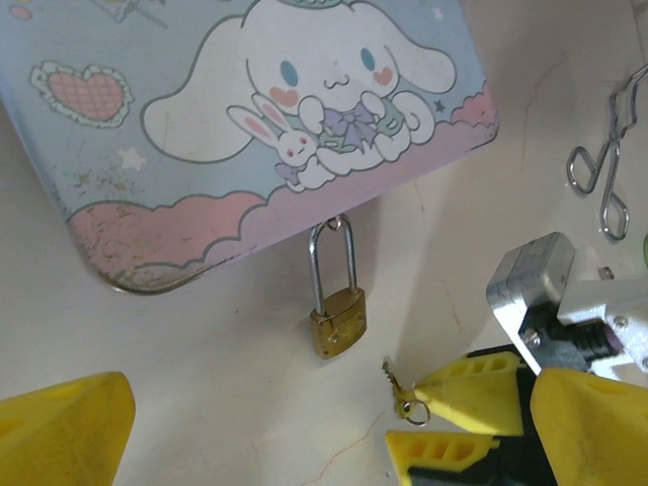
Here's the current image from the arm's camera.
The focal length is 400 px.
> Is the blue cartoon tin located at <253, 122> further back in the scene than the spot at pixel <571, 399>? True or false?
True.
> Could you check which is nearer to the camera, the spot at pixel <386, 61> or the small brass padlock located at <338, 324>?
spot at pixel <386, 61>
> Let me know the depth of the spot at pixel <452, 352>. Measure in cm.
25.0
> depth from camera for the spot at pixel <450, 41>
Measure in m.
0.169
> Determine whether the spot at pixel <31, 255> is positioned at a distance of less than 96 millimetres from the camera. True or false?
False.
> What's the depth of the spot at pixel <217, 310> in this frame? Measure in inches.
6.9
